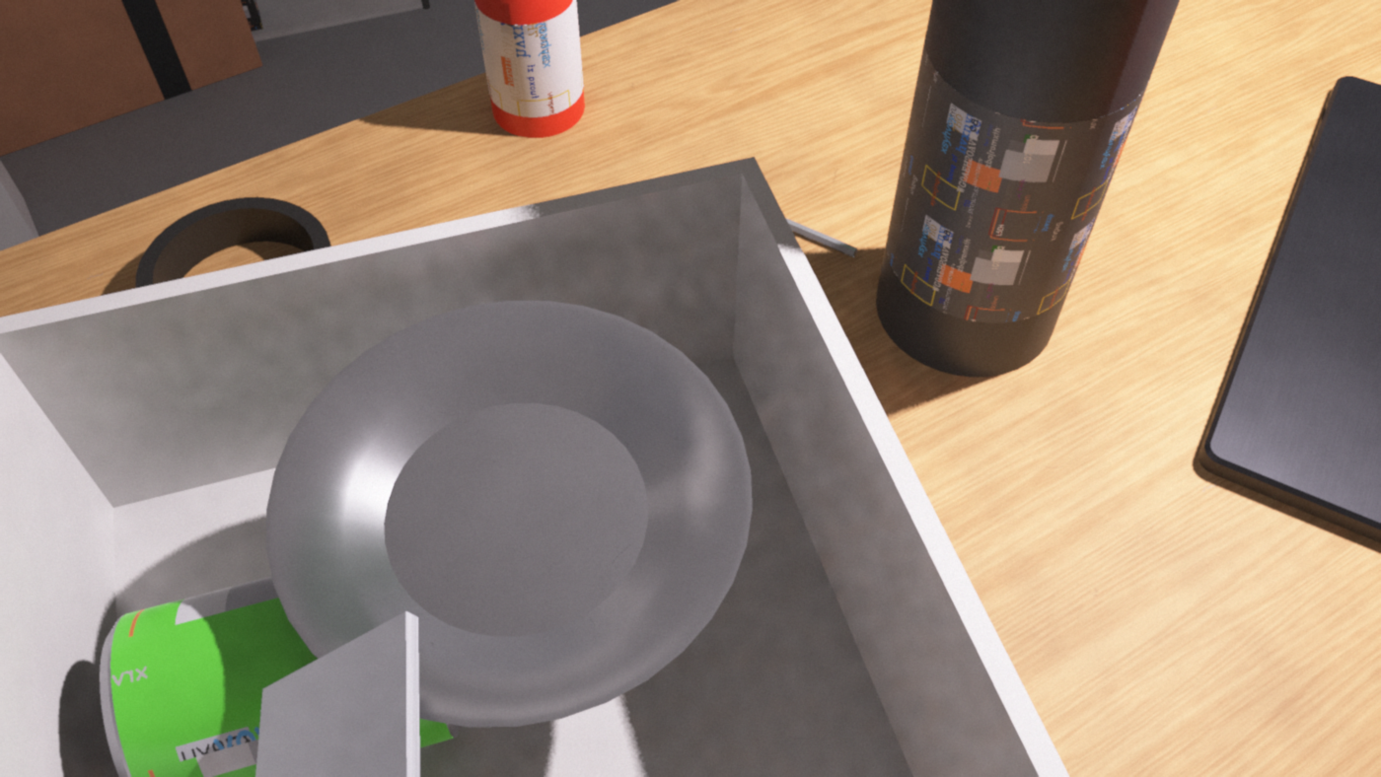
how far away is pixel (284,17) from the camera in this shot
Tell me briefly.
Approximately 226 cm.
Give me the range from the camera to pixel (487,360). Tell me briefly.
Around 45 cm.
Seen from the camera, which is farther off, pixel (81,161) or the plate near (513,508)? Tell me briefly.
Pixel (81,161), by depth.
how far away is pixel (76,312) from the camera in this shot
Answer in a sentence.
The depth is 43 cm.
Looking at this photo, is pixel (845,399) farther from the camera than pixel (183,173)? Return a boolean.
False
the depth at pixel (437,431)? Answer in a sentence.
It's about 45 cm away.
